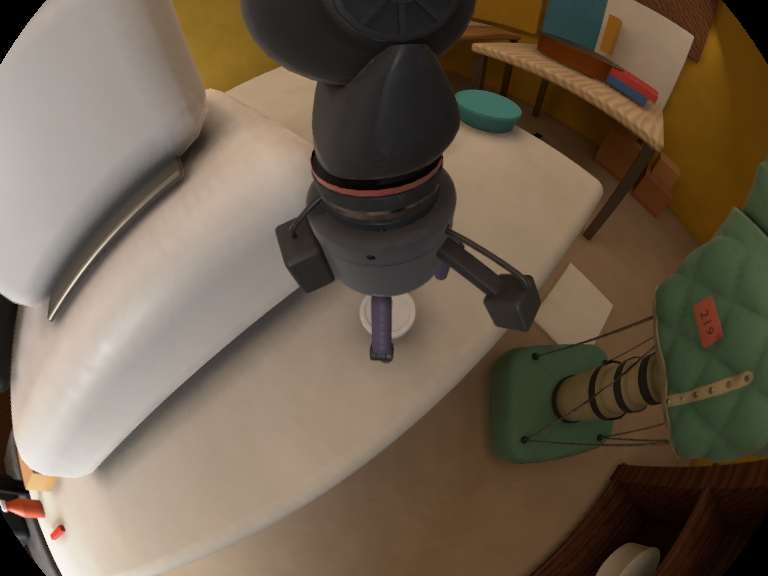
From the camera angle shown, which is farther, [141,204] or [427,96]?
[141,204]

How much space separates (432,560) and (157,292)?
1226mm

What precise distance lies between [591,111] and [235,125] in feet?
9.461

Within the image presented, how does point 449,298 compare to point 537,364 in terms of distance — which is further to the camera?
point 537,364

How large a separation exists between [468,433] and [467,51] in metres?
3.492

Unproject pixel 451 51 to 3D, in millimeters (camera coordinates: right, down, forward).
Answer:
(796, -2789, 2215)

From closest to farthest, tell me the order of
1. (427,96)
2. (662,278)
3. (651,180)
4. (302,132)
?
1. (427,96)
2. (302,132)
3. (662,278)
4. (651,180)

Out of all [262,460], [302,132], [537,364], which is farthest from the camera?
[537,364]

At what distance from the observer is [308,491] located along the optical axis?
235mm

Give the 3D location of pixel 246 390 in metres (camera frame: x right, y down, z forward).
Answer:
(-0.171, 0.128, 0.287)

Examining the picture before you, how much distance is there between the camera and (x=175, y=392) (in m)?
0.283

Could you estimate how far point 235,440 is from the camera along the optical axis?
10.13 inches

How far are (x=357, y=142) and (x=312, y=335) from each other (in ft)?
0.908

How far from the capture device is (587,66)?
0.803m

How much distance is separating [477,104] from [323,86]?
574mm

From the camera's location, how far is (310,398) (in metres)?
0.282

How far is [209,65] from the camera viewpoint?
2.036m

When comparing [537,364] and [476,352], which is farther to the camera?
[537,364]

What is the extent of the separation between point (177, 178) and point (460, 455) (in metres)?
1.111

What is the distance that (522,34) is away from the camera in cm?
148.5

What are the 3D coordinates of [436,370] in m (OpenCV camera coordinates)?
(0.060, 0.094, 0.291)

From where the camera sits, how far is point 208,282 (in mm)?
200

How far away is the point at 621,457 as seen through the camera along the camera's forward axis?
72.4 centimetres
